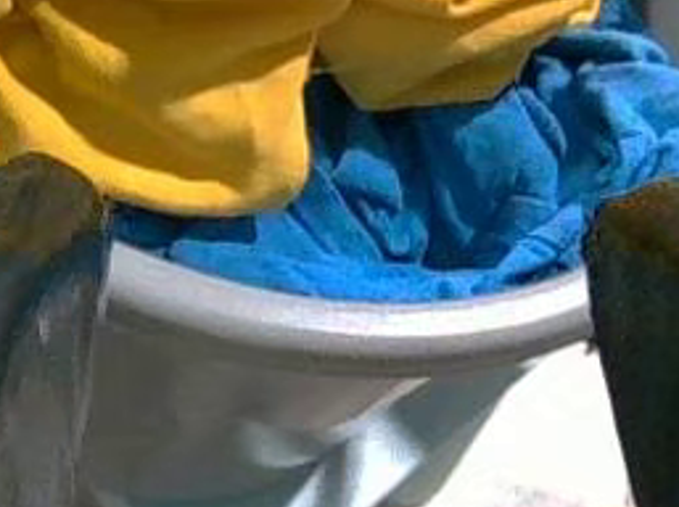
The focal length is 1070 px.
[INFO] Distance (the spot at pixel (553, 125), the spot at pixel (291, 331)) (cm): 15.2
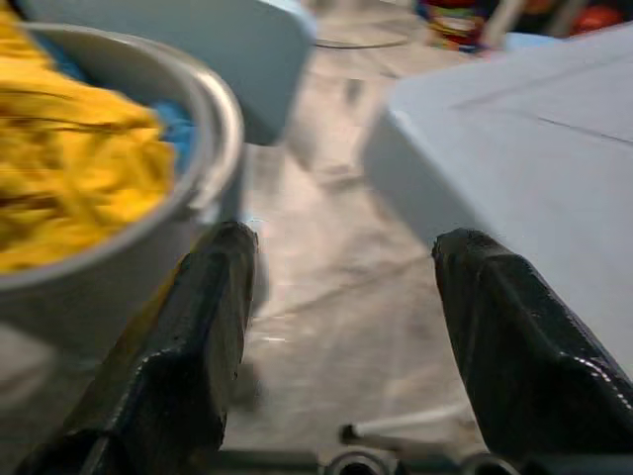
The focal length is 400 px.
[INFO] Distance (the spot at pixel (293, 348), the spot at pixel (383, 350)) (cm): 20.3
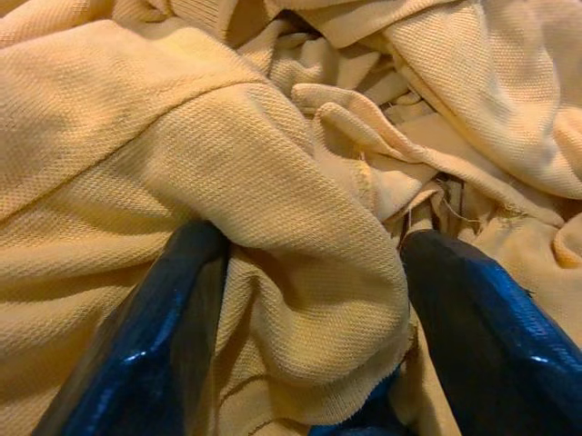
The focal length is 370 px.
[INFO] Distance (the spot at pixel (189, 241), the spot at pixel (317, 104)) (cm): 5.9
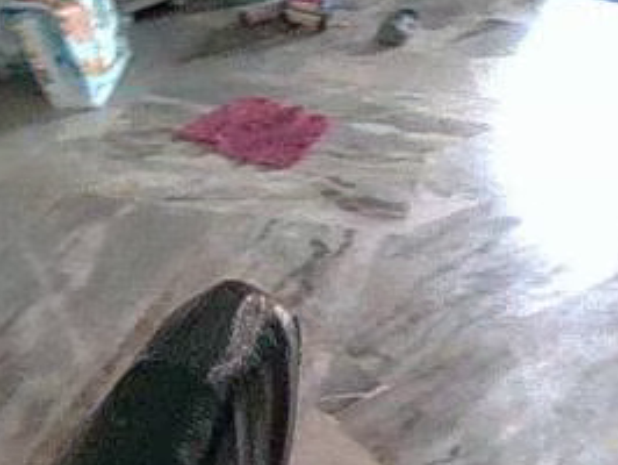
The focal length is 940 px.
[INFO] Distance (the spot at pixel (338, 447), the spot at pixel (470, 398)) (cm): 19.1
